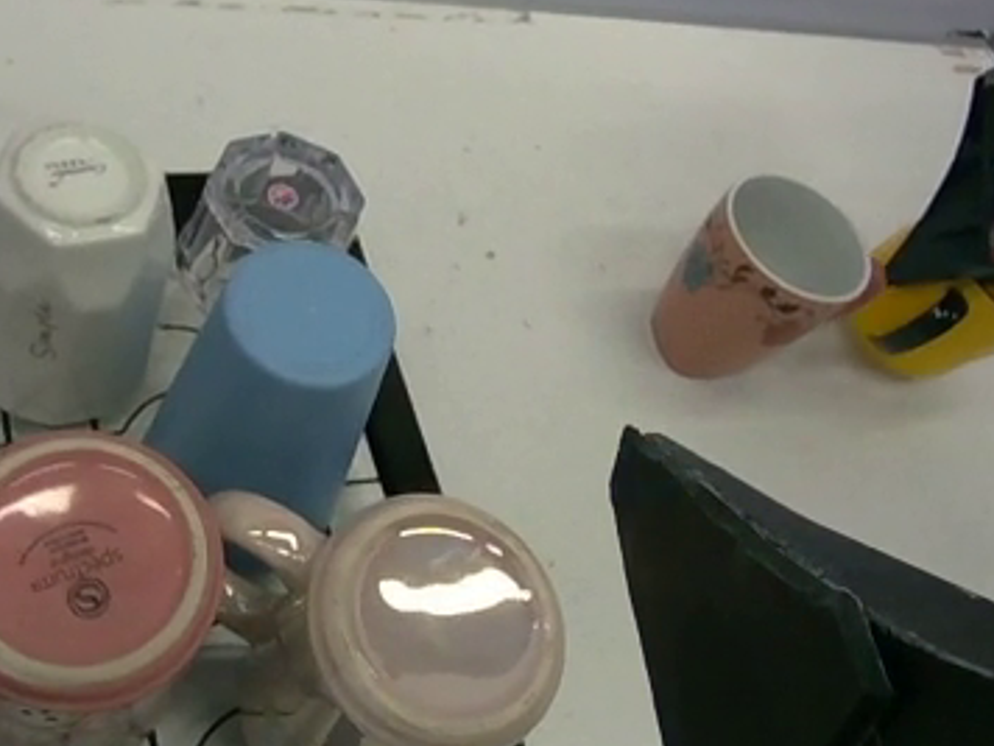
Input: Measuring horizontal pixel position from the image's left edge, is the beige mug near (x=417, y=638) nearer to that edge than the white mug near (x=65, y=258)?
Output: no
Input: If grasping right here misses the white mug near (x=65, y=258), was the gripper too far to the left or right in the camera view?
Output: right
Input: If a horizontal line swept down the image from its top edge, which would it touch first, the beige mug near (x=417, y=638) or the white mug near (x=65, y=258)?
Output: the white mug
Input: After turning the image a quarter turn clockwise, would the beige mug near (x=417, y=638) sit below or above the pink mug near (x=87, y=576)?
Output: below
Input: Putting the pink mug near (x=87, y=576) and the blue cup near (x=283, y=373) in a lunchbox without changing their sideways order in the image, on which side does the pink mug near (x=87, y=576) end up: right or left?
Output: left
